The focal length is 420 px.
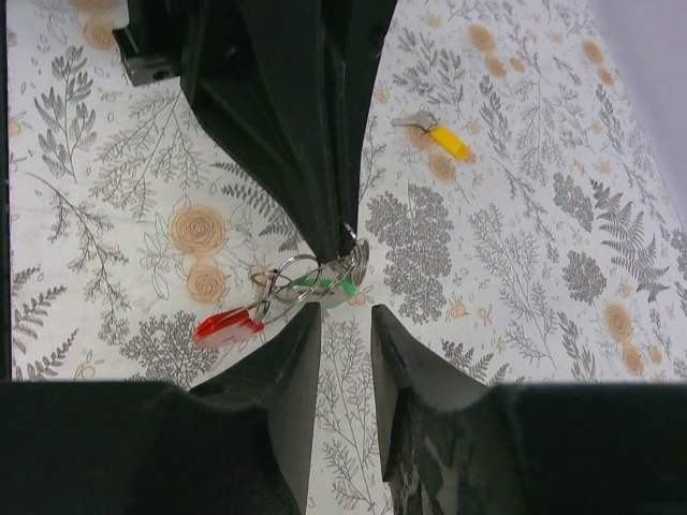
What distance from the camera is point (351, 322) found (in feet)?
1.076

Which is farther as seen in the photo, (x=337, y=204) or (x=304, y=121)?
(x=337, y=204)

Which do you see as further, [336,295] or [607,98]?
[607,98]

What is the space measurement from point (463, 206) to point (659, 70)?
40.7 cm

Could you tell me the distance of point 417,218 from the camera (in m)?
0.381

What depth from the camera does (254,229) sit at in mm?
321

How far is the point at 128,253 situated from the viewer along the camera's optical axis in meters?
0.283

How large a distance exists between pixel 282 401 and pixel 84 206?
0.276m

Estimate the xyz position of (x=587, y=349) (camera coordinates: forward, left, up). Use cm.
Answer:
(41.1, -23.7, -8.6)

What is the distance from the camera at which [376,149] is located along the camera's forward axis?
38.6cm

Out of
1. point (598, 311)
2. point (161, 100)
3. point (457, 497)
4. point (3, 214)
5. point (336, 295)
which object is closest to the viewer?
point (457, 497)

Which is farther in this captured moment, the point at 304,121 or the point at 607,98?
the point at 607,98

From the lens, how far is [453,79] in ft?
1.488

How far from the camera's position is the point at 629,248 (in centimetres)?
48.0

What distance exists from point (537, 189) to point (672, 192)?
0.244 m

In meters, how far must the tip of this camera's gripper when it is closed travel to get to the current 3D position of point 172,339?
0.176

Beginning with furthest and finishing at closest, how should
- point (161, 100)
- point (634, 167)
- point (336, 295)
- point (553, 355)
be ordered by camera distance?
point (634, 167) > point (553, 355) > point (161, 100) > point (336, 295)

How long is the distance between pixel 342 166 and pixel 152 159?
0.223 m

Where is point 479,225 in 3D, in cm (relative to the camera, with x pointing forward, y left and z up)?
(40.6, -12.7, 3.5)

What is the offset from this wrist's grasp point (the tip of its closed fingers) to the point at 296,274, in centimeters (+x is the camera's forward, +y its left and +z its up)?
(17.3, 3.8, 1.0)

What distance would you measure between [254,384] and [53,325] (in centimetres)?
24.1

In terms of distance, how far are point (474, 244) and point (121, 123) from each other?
0.312 metres

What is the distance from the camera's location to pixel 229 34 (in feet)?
0.399

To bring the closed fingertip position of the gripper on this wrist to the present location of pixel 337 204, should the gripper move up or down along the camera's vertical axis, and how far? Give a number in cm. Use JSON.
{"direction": "up", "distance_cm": 3.9}

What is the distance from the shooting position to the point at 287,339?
10.8cm

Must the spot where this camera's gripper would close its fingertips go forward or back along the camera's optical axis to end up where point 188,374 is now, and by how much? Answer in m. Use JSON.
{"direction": "forward", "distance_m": 0.125}

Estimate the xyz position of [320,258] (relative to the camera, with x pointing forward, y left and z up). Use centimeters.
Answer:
(16.5, 1.1, 0.2)
